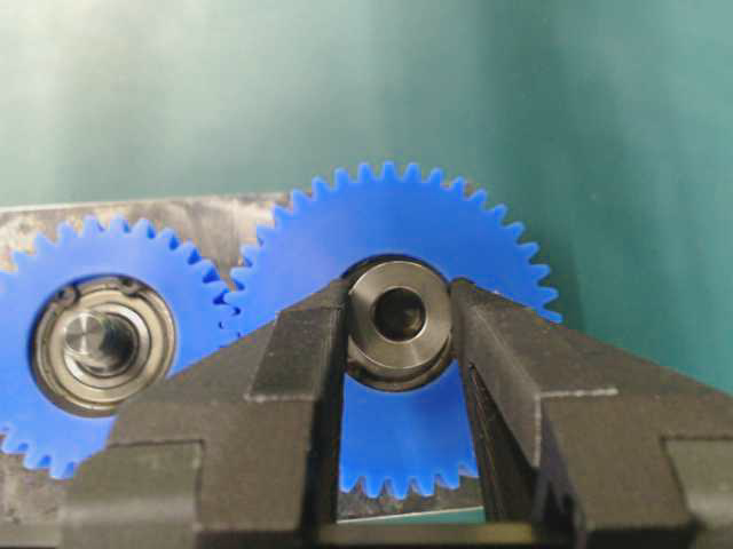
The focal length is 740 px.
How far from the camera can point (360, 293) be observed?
0.181m

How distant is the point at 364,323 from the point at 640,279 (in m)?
0.127

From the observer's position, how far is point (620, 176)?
27.0 centimetres

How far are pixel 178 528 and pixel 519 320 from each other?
0.234 feet

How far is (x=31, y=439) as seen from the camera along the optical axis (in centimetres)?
17.1

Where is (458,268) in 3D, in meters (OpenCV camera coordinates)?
(0.024, -0.004, 0.188)

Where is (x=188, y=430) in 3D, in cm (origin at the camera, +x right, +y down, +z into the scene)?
(-1.9, 1.6, 8.1)

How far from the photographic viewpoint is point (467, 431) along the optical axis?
0.588ft

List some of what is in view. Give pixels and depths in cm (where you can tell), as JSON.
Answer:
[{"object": "washer", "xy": [399, 311], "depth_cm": 18.3}, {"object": "plate", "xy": [138, 217]}]

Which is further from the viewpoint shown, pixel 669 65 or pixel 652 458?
pixel 669 65

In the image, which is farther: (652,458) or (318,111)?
(318,111)

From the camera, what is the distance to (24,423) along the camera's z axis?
0.172 meters

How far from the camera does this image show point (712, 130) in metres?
0.277

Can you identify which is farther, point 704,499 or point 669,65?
point 669,65

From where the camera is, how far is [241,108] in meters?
0.265

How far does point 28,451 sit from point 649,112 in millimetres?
236

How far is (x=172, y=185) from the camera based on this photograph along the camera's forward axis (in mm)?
257

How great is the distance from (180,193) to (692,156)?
0.186 m
